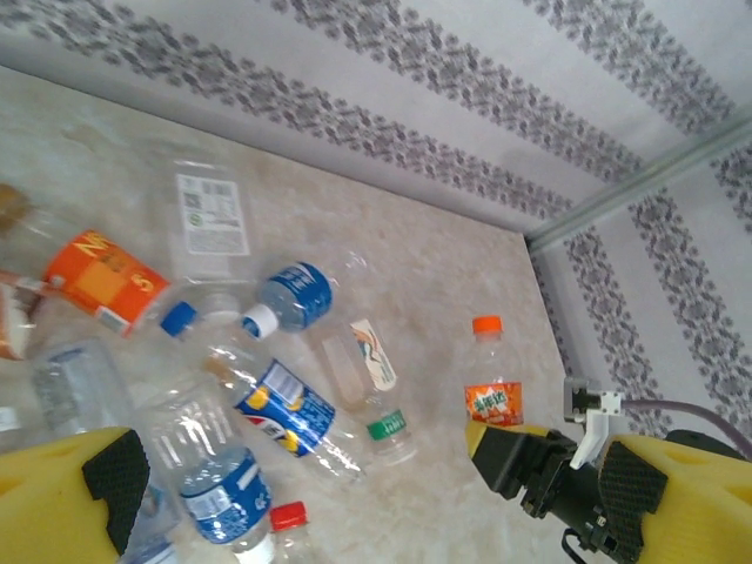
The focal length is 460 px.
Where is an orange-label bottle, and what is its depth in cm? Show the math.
Pixel: (102, 279)
Endpoints: (61, 251), (145, 308)
Span in the image = √((145 − 61)² + (308 − 251)²) = 102 px
True span ≈ 7.4 cm
Distance = focal length × true span / span in the image = 460 × 7.4 / 102 = 33.4 cm
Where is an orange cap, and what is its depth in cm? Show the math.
Pixel: (489, 323)
Endpoints: (472, 325), (502, 323)
Span in the image = √((502 − 472)² + (325 − 323)²) = 30 px
True span ≈ 3.0 cm
Distance = focal length × true span / span in the image = 460 × 3.0 / 30 = 46.0 cm
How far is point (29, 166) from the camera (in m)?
0.412
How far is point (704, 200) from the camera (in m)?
0.727
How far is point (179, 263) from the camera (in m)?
0.409
